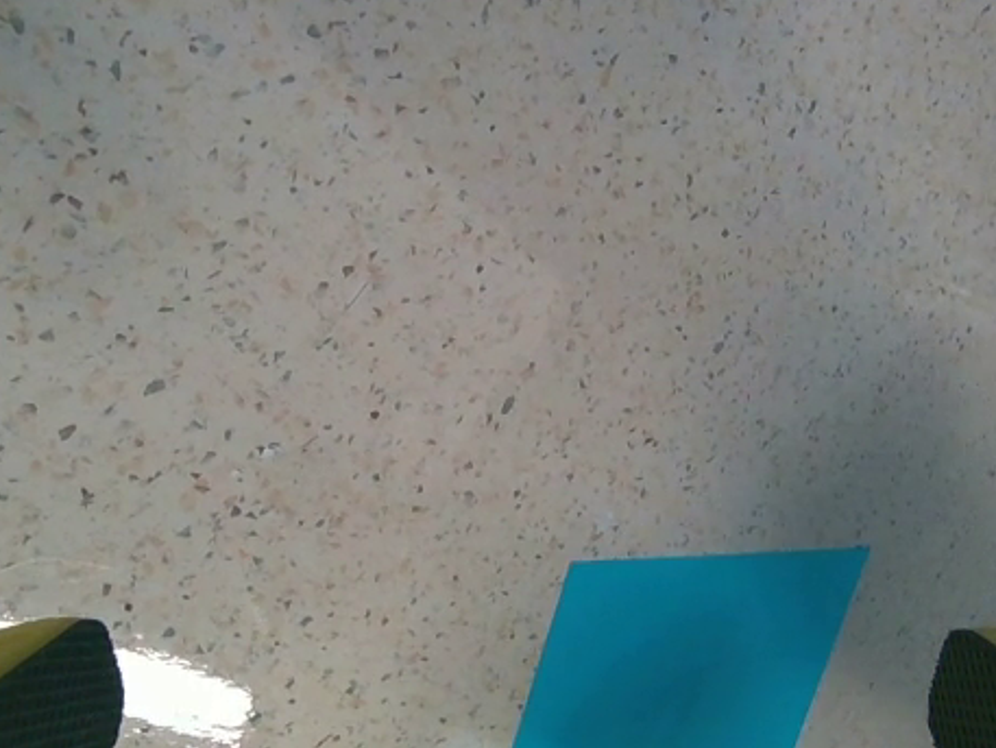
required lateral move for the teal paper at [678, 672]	right
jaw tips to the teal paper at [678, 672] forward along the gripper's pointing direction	0.170m
